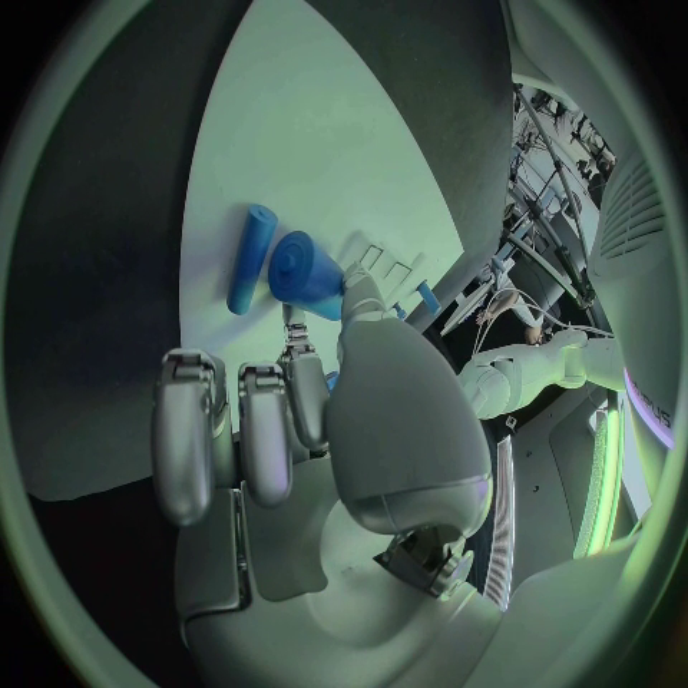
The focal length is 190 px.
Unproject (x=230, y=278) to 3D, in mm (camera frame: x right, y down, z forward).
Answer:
(-66, -31, 104)

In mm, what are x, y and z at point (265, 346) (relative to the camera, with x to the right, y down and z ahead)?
(-69, 2, 174)

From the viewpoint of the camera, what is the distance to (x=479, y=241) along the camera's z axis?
1.068 ft

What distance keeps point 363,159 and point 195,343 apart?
5.89 inches

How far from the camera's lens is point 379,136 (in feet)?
0.280

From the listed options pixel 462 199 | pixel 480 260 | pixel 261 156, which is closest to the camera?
pixel 261 156

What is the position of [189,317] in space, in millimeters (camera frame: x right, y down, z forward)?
(-96, -13, 102)

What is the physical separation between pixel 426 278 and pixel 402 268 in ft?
0.435

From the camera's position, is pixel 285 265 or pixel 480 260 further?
pixel 480 260

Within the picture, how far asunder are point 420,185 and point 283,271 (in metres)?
0.124

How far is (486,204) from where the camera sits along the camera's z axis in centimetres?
21.8

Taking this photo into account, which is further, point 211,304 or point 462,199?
point 462,199

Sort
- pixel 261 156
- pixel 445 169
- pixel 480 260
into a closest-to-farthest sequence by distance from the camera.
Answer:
pixel 261 156, pixel 445 169, pixel 480 260

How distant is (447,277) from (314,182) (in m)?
0.371

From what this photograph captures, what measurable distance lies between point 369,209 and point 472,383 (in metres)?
0.322

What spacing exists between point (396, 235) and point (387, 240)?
0.41 inches

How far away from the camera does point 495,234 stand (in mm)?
364

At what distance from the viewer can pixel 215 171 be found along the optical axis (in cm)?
6.0

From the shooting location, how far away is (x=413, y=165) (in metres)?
0.111

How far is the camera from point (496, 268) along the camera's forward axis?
1.012 metres

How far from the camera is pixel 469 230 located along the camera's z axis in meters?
0.251

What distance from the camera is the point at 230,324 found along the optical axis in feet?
0.423

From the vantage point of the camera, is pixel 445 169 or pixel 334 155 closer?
pixel 334 155
